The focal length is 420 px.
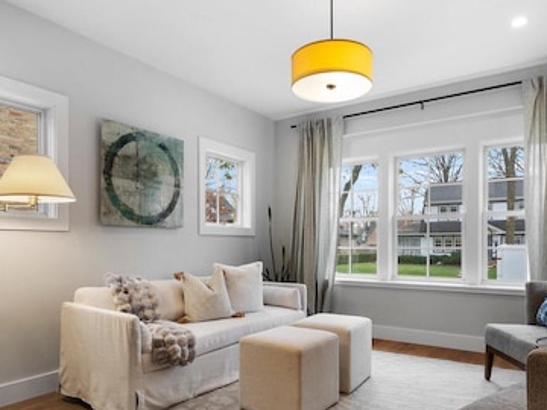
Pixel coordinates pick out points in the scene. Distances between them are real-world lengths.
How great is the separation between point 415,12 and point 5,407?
3.84 m

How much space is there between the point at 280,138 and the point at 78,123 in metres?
2.68

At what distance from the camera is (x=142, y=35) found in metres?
3.44

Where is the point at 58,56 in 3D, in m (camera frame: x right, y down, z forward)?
(-1.57, -1.06, 3.26)

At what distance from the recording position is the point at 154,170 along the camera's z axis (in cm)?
381

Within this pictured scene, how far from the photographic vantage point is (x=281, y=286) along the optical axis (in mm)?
4156

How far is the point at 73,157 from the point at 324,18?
2117 millimetres

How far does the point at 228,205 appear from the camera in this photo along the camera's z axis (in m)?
4.89

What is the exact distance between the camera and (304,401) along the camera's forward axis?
229 cm

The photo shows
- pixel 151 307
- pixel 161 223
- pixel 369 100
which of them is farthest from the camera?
pixel 369 100

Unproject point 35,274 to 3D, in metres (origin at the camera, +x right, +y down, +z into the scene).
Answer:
(-1.65, 0.50, 2.92)

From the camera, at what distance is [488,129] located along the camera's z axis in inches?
162

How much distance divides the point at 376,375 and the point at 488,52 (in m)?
2.87

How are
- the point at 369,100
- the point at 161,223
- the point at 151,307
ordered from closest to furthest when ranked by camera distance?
the point at 151,307 → the point at 161,223 → the point at 369,100

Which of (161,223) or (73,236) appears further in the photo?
(161,223)

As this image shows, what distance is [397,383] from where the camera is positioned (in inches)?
118

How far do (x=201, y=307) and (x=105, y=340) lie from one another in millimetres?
916

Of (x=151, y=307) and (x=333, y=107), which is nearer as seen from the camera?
(x=151, y=307)

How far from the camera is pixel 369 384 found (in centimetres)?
296

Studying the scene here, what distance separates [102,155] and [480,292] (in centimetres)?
363

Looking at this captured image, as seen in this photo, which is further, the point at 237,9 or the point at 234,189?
the point at 234,189

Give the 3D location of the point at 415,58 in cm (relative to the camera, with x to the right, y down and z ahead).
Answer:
(125, -126, 378)

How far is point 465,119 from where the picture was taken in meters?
4.24
